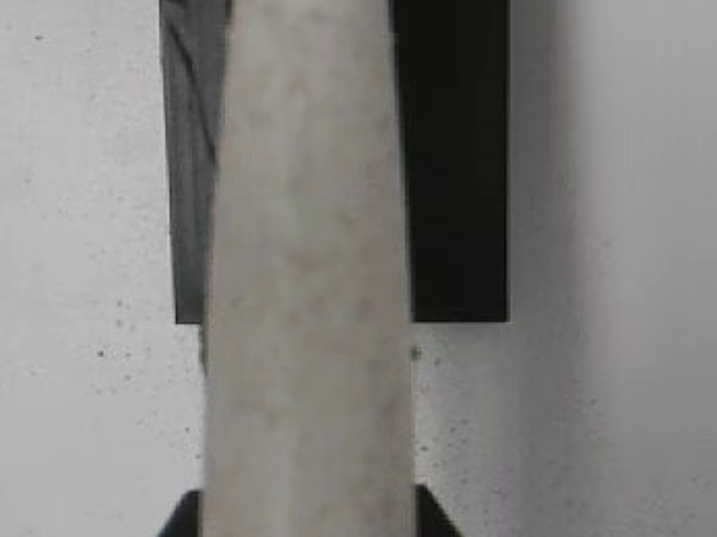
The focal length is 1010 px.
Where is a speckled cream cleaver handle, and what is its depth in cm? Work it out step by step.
Location: (308, 527)
Opposite edges: (207, 390), (410, 395)
Size in the image = √((410 − 207)² + (395 − 390)²) = 203 px
Actual size ≈ 1.8 cm
Depth = focal length × actual size ÷ size in the image = 1010 × 1.8 ÷ 203 = 9.0 cm
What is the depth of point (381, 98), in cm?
8.9
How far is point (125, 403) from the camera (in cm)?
25.2
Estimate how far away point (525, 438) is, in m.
0.25
